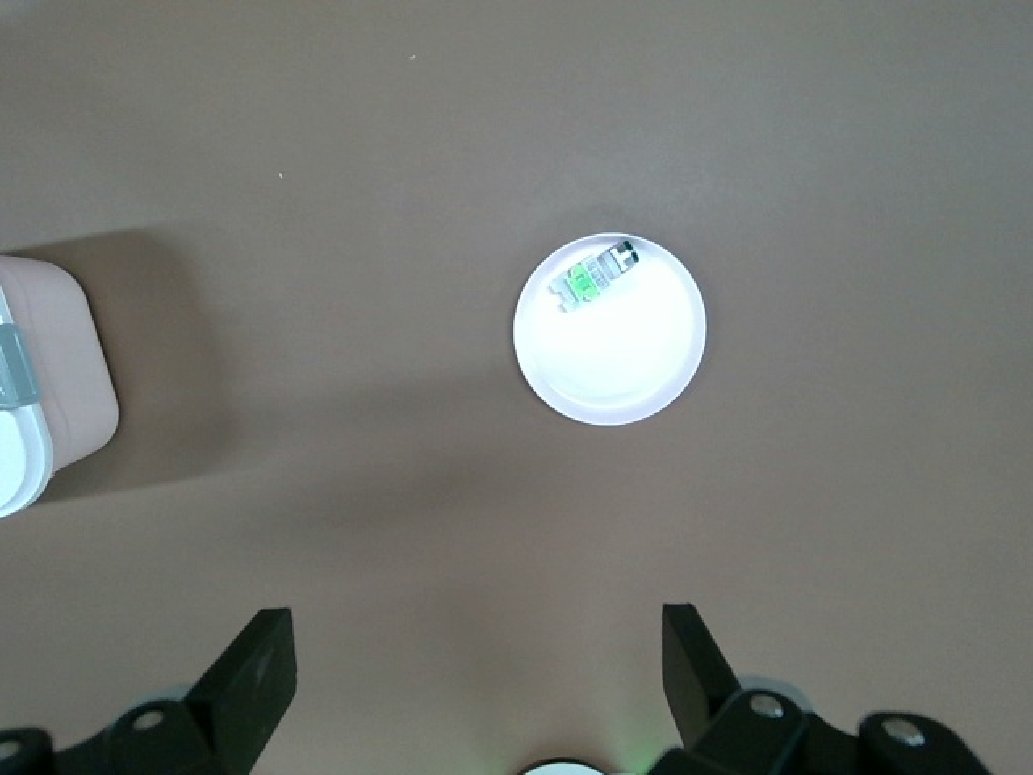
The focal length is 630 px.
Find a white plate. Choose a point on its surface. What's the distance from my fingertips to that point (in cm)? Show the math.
Where the fingertips would meet: pixel (478, 617), depth ≈ 16.4 cm
White plate: pixel (607, 362), depth ≈ 61.8 cm
Forward = object depth - fingertip depth = 61.8 - 16.4 = 45.4 cm
Right of the fingertips ≈ 9.7 cm
Down from the fingertips ≈ -8.7 cm
Total distance = √(forward² + right² + down²) = √(45.4² + 9.7² + (-8.7)²) = 47.2 cm
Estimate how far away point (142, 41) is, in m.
0.58
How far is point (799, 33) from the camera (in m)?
0.56
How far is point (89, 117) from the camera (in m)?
0.59
